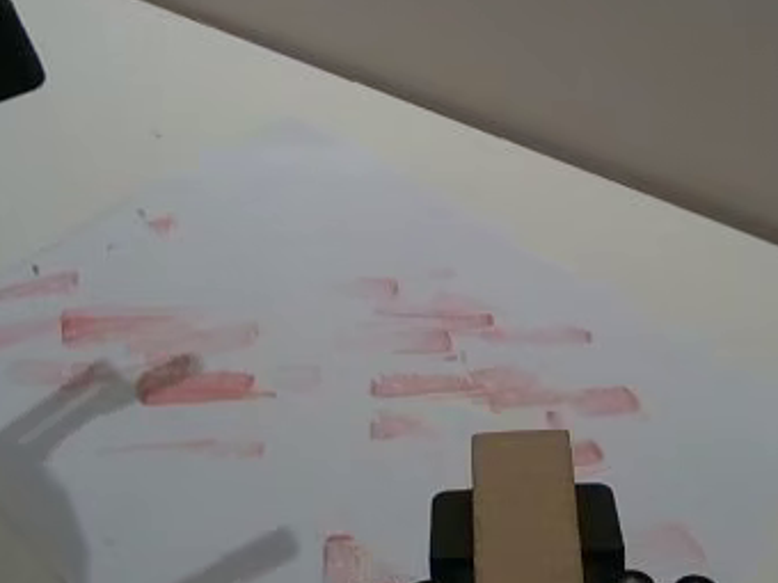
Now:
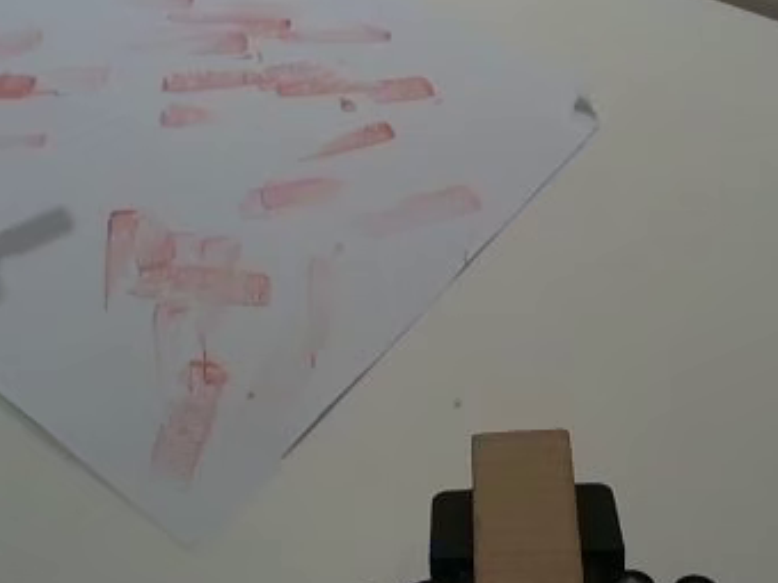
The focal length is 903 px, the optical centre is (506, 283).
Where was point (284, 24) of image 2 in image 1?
[486, 320]
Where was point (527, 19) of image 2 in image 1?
[725, 320]
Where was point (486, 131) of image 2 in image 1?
[693, 454]
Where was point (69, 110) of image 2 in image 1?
[286, 416]
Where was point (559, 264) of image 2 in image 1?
out of view
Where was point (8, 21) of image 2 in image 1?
[228, 312]
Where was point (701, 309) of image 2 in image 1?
out of view
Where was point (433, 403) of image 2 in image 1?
out of view
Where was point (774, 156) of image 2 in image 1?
out of view
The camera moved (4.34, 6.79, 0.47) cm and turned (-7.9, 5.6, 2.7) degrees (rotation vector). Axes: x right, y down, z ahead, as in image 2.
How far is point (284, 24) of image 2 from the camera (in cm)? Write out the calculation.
Same point in image 1: (486, 320)
Lens distortion: small
Without the rotation = (486, 320) rotated by (7.9, -5.6, -2.7) degrees = (396, 198)
Shift in y = 198 - 24 = 174 px
Pixels from centre = 198 - 283 = -85 px
Depth = (focal length · move down - pixels from centre · move ahead) / shift = (903 · 6.79 - (-85) · 0.47) / 174 = (6131.37 - (-39.95)) / 174 = 6171.32 / 174 = 35.5 cm
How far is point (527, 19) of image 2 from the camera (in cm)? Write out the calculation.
Same point in image 1: (725, 320)
Lens distortion: small
Without the rotation = (725, 320) rotated by (7.9, -5.6, -2.7) degrees = (633, 187)
Shift in y = 187 - 19 = 168 px
Pixels from centre = 187 - 283 = -96 px
Depth = (focal length · move down - pixels from centre · move ahead) / shift = (903 · 6.79 - (-96) · 0.47) / 168 = (6131.37 - (-45.12)) / 168 = 6176.49 / 168 = 36.8 cm
